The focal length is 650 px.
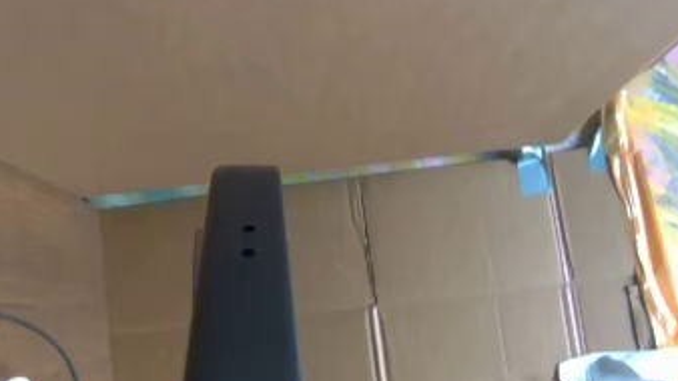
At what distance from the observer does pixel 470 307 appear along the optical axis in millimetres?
1052

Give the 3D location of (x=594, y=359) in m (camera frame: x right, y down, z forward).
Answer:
(0.385, 0.259, 1.035)

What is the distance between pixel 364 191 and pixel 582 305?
0.38 metres

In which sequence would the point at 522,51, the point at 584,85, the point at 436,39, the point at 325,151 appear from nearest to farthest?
the point at 436,39, the point at 522,51, the point at 584,85, the point at 325,151

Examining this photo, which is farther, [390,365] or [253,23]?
[390,365]

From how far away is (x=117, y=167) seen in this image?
2.797 ft

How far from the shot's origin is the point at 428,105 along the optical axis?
799mm

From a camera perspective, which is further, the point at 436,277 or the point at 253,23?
the point at 436,277

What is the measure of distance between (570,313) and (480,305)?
0.14 m

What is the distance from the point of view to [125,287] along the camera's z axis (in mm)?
1063

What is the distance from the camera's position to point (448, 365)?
3.403 feet

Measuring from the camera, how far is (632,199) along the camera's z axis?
1.08m

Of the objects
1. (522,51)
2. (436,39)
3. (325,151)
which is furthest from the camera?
(325,151)

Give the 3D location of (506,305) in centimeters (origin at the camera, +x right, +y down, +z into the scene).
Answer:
(25.7, 18.1, 105.1)

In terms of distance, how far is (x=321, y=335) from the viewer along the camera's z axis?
41.24 inches

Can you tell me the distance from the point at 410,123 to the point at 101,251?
564 mm

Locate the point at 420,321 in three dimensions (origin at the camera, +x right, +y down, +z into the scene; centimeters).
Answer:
(12.5, 20.9, 104.9)

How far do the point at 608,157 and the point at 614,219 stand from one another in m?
0.10

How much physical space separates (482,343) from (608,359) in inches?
7.33

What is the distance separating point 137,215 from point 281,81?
21.77 inches

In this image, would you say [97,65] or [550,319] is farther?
[550,319]

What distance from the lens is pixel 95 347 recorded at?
3.173 ft

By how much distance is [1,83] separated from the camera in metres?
0.53
